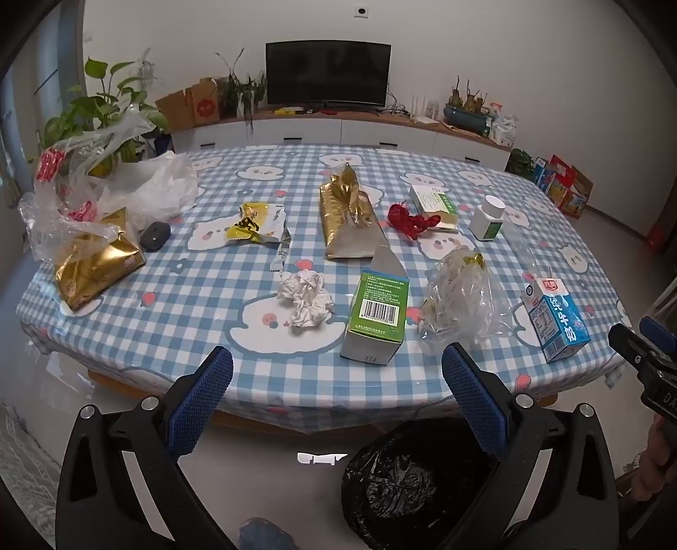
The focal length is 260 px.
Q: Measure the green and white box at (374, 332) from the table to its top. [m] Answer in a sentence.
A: The green and white box at (374, 332) rises 0.050 m from the table.
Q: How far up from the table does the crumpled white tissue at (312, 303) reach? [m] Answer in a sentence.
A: As it sits, the crumpled white tissue at (312, 303) is 0.035 m tall.
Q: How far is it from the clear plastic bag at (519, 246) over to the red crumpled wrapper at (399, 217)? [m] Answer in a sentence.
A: The distance from the clear plastic bag at (519, 246) to the red crumpled wrapper at (399, 217) is 0.237 m.
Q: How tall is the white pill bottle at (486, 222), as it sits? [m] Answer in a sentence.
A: As it sits, the white pill bottle at (486, 222) is 0.067 m tall.
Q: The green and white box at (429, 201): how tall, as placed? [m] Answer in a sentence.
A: In this pose, the height of the green and white box at (429, 201) is 0.024 m.
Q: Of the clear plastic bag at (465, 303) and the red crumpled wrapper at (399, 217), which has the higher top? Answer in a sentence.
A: The one that's taller is the clear plastic bag.
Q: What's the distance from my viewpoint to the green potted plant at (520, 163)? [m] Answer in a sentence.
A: The distance between the camera and the green potted plant at (520, 163) comes out to 1.385 m.
